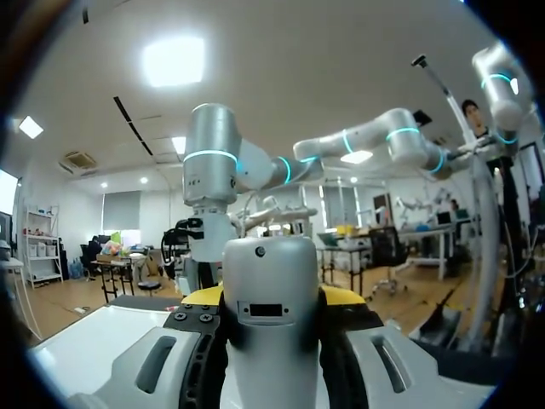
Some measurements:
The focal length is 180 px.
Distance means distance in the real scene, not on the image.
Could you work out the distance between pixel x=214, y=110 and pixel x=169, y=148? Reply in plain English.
The distance is about 3.30 m.
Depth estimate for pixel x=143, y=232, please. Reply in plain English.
I'd say 3.82 m.
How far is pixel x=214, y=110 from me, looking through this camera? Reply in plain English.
About 0.27 m from the camera.
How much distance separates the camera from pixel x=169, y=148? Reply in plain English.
2.80 m.
